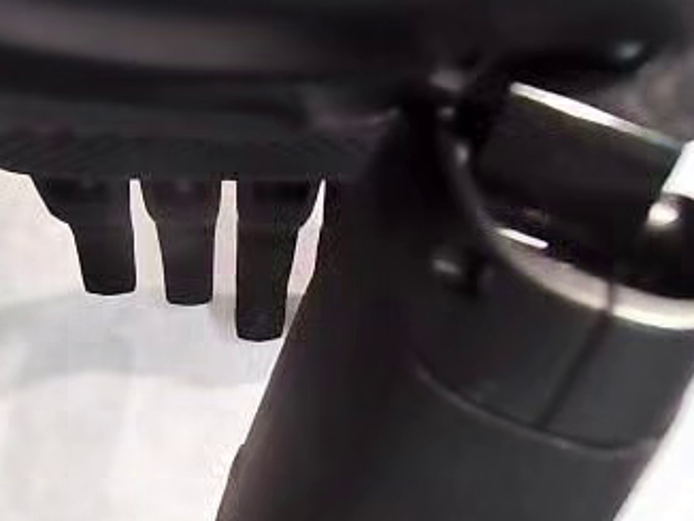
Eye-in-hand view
Q1. distance from camera to the spot at (150, 481) (cm)? Reply in plain English.
A1. 21.8 cm from the camera.

Q2. Can you tell how far the spot at (414, 205) is from the camera (cm)? Reply in plain English.
A2. That's 5.2 cm.

Q3. What's the z-distance of the spot at (54, 413) from the camera (cm)? Reply in plain English.
A3. About 22.2 cm from the camera.

Q4. Find the distance between the spot at (5, 458) and the camera. [cm] Reply in plain English.
A4. The camera is 23.2 cm from the spot at (5, 458).

Q5. Depth estimate for the spot at (28, 234), please. [cm] Reply in plain English.
A5. Depth: 21.0 cm.

Q6. Looking at this photo, what's the depth of the spot at (105, 398) (cm)? Reply in plain English.
A6. The camera is 21.6 cm from the spot at (105, 398).

Q7. Can you tell if the spot at (141, 511) is more than 47 cm away from the camera?
A7. No.

